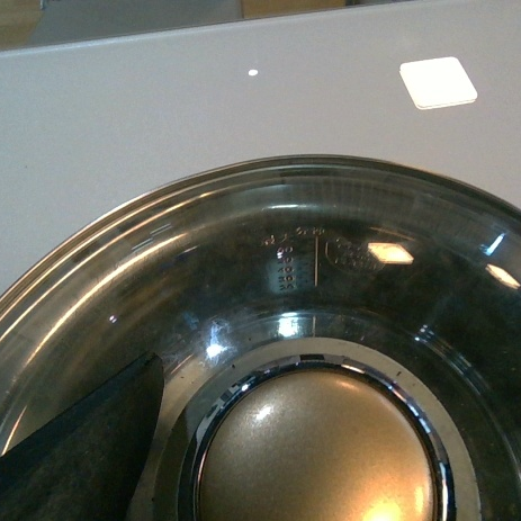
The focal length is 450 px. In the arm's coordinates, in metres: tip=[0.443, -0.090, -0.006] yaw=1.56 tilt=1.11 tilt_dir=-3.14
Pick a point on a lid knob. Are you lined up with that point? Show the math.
Lid knob: pixel (317, 461)
Where the gripper would land if lowered vertically: (344, 371)
Offset right in the picture ~ -0.007 m
Offset up in the picture ~ -0.021 m
Picture right, in the arm's axes = (cos(yaw), sin(yaw)) = (cos(1.56), sin(1.56)) = (0.011, 1.000)
Picture up, in the arm's axes = (-sin(yaw), cos(yaw)) = (-1.000, 0.011)
Move = offset right * picture right + offset up * picture up = -0.007 * (0.011, 1.000) + (-0.021) * (-1.000, 0.011) = (0.021, -0.007) m
Goal = tip + move = (0.443, -0.090) + (0.021, -0.007) = (0.464, -0.097) m
Distance to move = sqrt(0.021**2 + (-0.007)**2) = 0.022 m
Lined up (within 0.02 m)? 0.022 >= 0.02, so no
